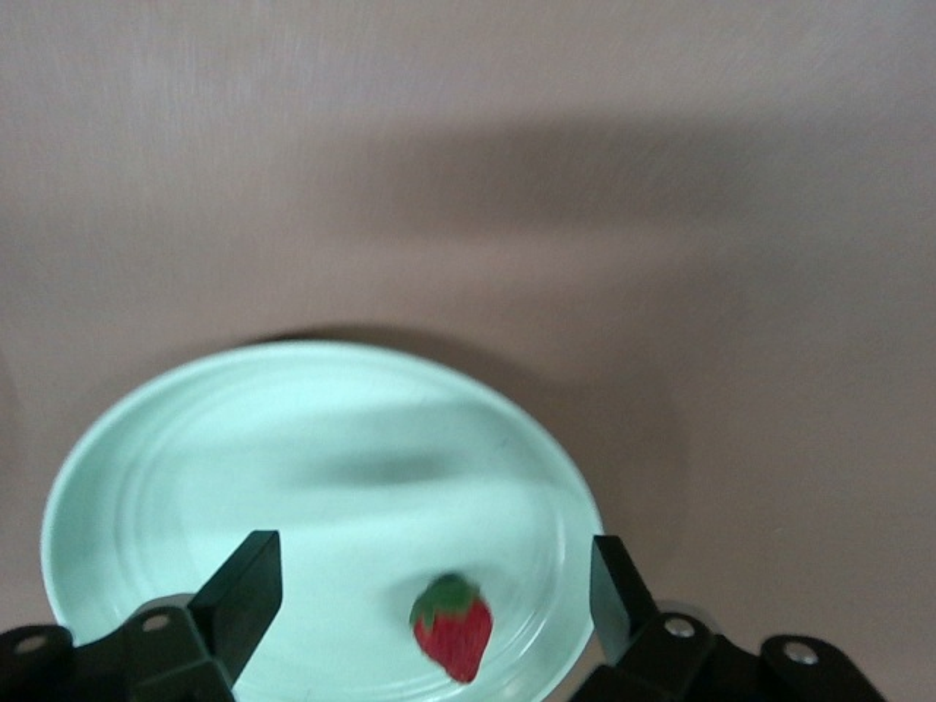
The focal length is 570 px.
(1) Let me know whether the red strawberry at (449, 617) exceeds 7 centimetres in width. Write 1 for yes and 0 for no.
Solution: 0
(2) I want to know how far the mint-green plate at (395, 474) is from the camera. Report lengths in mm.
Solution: Looks like 212 millimetres.
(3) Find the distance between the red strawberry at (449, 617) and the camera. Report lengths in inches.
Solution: I'd say 8.9 inches.
